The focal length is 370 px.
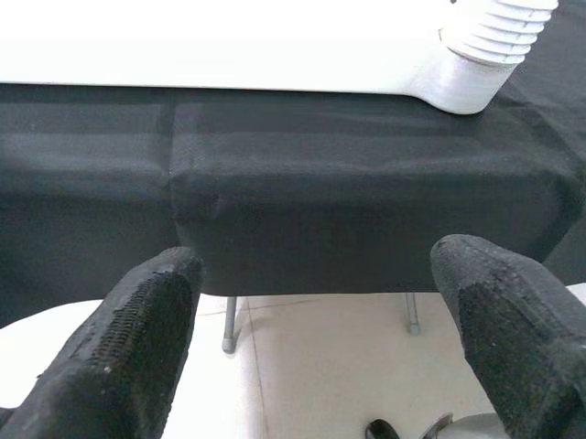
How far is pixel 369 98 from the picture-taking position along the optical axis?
26.6 cm

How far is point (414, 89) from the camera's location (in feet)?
0.859

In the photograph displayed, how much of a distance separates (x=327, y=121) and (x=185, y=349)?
0.192 m

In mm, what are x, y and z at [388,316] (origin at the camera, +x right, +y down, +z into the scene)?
(209, 236, 871)

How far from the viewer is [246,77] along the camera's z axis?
246 millimetres

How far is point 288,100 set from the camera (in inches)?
10.10

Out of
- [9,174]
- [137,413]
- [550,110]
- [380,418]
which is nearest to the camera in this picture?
[137,413]

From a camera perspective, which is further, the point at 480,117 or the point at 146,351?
the point at 480,117

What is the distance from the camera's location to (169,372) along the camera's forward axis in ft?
0.251

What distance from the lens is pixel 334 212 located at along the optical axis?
243mm

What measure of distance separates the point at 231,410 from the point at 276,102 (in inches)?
27.61

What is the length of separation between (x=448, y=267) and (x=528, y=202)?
0.659 feet

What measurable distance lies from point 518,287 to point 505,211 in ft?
0.693

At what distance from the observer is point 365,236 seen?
0.261m

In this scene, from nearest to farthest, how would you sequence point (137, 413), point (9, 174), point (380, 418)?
point (137, 413), point (9, 174), point (380, 418)

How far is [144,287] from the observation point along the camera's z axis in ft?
0.240

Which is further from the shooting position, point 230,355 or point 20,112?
point 230,355

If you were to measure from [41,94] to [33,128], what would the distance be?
0.032 m

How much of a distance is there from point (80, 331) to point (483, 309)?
0.251 feet

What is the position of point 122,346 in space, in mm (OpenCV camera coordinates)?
(-30, 22, 62)

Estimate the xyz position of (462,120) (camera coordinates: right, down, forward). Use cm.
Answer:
(11.6, -6.8, 26.3)

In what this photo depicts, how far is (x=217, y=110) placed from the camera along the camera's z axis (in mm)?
242

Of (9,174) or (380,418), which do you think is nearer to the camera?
(9,174)
